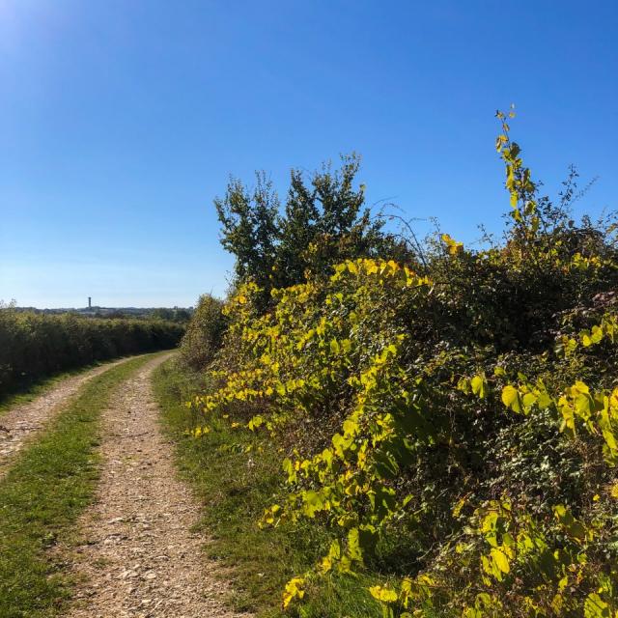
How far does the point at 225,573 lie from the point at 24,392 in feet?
52.9

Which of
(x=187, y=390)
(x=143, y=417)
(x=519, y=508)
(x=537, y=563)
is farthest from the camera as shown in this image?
(x=187, y=390)

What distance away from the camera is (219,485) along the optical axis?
23.0 feet

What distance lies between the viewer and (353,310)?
4.86 meters

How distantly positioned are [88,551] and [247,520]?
5.77 feet

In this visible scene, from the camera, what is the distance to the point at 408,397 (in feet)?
10.6

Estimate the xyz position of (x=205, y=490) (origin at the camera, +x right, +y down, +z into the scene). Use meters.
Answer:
(-1.53, 2.66, 6.98)

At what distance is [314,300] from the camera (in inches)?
251

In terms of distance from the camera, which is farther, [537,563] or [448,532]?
[448,532]

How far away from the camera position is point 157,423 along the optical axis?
12156mm

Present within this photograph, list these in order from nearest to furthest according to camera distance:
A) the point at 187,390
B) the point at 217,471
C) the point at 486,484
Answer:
the point at 486,484 < the point at 217,471 < the point at 187,390

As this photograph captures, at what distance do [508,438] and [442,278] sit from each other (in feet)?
5.01

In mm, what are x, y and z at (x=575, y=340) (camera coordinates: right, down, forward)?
(1867, 220, 3330)

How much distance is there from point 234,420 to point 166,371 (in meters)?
15.1

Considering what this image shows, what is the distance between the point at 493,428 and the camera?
360cm

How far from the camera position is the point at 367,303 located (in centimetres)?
456

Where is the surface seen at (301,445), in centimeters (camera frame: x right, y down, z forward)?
(-8, 152, 528)

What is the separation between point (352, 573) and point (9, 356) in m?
21.7

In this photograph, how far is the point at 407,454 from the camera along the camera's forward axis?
3.24 metres

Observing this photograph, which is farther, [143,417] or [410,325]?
[143,417]

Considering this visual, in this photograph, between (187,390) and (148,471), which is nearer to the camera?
(148,471)

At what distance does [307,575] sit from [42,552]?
328 centimetres

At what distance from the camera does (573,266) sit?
4293mm
